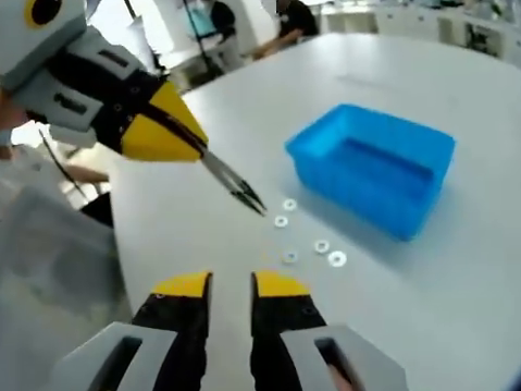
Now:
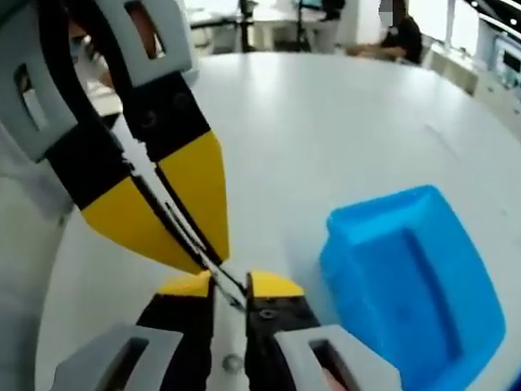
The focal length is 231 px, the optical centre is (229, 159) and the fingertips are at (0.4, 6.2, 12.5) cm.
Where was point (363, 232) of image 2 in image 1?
[316, 149]
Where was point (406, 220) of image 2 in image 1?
[341, 133]
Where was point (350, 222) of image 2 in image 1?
[302, 145]
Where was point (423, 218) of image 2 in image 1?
[350, 124]
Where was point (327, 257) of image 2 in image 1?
[302, 171]
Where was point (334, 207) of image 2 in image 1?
[284, 141]
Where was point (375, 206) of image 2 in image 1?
[311, 130]
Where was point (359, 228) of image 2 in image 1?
[311, 147]
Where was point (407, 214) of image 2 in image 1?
[337, 127]
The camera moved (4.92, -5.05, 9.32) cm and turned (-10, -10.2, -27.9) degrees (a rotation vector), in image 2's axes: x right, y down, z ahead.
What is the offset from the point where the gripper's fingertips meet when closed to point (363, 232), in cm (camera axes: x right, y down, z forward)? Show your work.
Same point in image 1: (316, 149)
Lens distortion: too large to triangulate
Estimated depth ≈ 15.9 cm
Right of the camera ≈ 11.0 cm
Down from the camera ≈ 6.0 cm
From the fingertips = (right, down, depth) - fingertips = (11.0, 6.0, 15.9) - (0.4, 6.2, 12.5) = (10.6, -0.2, 3.4) cm
Would the fingertips close on that exact spot? no
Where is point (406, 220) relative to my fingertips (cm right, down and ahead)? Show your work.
Same point in image 1: (341, 133)
Lens distortion: too large to triangulate
Estimated depth ≈ 16.3 cm
Right of the camera ≈ 16.5 cm
Down from the camera ≈ 5.7 cm
From the fingertips = (right, down, depth) - fingertips = (16.5, 5.7, 16.3) - (0.4, 6.2, 12.5) = (16.1, -0.5, 3.8) cm
Would the fingertips close on that exact spot? no
